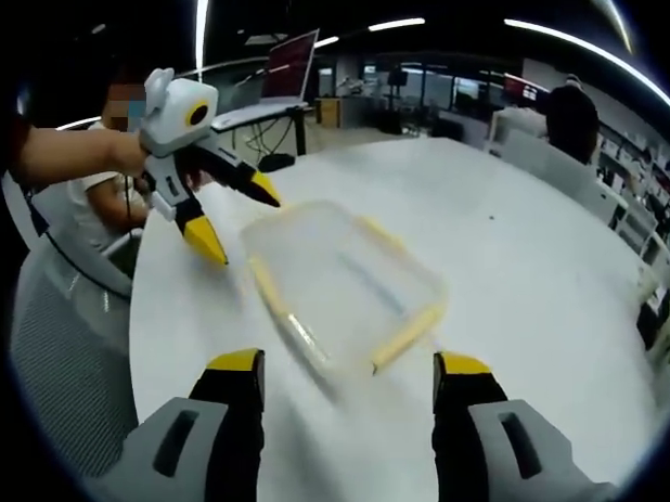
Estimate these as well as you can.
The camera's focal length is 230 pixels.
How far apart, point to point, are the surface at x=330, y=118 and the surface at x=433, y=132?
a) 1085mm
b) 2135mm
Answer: b
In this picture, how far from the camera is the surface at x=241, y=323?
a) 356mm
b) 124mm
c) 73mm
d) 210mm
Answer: d
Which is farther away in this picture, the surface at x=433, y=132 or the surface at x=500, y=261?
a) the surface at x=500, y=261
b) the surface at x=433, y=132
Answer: b
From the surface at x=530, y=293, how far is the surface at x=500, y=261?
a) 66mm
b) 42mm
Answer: a
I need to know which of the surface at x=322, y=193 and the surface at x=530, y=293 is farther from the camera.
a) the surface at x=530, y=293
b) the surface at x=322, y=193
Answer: b
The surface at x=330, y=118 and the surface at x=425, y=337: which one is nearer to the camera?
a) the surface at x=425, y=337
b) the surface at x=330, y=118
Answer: a
